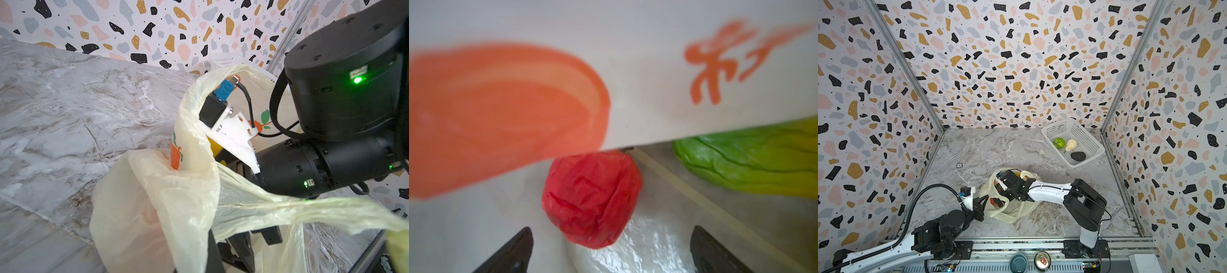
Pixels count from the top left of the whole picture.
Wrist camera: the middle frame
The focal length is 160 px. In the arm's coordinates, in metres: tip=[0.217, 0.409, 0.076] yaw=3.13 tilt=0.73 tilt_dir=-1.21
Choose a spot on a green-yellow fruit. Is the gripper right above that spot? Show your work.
Green-yellow fruit: at (747, 164)
Going straight down, the gripper lands at: (615, 230)
Error right in the picture ≈ 0.079 m
Error up in the picture ≈ 0.037 m
Picture right, in the arm's axes = (cos(yaw), sin(yaw)) = (cos(3.13), sin(3.13)) = (-1.000, 0.012)
Picture up, in the arm's axes = (-sin(yaw), cos(yaw)) = (-0.012, -1.000)
Move = error right * picture right + error up * picture up = 0.079 * (-1.000, 0.012) + 0.037 * (-0.012, -1.000) = (-0.079, -0.036) m
Target = tip + move = (0.217, 0.409) + (-0.079, -0.036) = (0.138, 0.373) m
Distance to move = sqrt((-0.079)^2 + (-0.036)^2) = 0.087 m
Lined up (within 0.02 m)? 0.087 >= 0.02, so no
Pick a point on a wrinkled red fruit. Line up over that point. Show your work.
Wrinkled red fruit: at (592, 197)
Going straight down, the gripper lands at: (615, 230)
Error right in the picture ≈ -0.012 m
Error up in the picture ≈ 0.020 m
Picture right, in the arm's axes = (cos(yaw), sin(yaw)) = (cos(3.13), sin(3.13)) = (-1.000, 0.012)
Picture up, in the arm's axes = (-sin(yaw), cos(yaw)) = (-0.012, -1.000)
Move = error right * picture right + error up * picture up = -0.012 * (-1.000, 0.012) + 0.020 * (-0.012, -1.000) = (0.012, -0.020) m
Target = tip + move = (0.217, 0.409) + (0.012, -0.020) = (0.229, 0.389) m
Distance to move = sqrt(0.012^2 + (-0.020)^2) = 0.023 m
Lined up to begin with (within 0.02 m)? 0.023 >= 0.02, so no
